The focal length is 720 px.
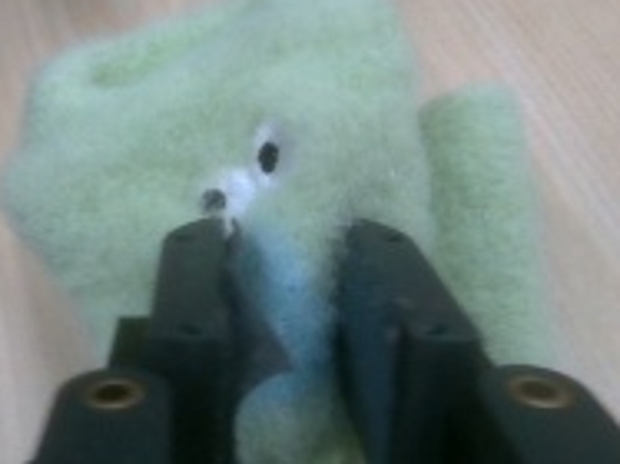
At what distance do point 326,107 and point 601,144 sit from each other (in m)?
0.098

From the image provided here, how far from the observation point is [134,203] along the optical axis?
91 mm

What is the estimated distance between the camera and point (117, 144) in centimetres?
9.3

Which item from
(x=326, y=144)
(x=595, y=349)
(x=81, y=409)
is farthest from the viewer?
(x=595, y=349)

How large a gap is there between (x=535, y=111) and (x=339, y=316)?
10.0 centimetres

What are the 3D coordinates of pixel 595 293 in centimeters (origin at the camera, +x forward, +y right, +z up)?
(14.9, 5.5, -1.2)

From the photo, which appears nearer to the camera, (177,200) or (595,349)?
(177,200)

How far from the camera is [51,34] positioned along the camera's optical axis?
18.3 centimetres

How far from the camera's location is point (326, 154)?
0.088 m

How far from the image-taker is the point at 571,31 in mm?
181

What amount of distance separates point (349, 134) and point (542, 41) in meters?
0.109

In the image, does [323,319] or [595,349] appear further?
[595,349]

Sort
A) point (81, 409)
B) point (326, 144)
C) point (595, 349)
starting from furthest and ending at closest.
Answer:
point (595, 349), point (326, 144), point (81, 409)

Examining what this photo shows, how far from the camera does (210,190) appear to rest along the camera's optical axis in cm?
9.2

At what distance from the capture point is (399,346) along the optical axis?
7.2 cm

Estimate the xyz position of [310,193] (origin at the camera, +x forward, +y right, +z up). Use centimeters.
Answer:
(8.9, 0.0, 0.5)

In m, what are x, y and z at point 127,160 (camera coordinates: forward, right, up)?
(0.092, -0.024, 0.009)

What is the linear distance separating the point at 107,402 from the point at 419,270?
0.124 ft

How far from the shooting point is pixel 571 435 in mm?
64

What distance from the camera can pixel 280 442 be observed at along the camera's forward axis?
0.091 meters

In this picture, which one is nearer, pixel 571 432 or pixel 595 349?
pixel 571 432

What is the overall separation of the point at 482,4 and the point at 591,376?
94 millimetres

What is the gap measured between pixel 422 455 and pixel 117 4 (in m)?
0.155
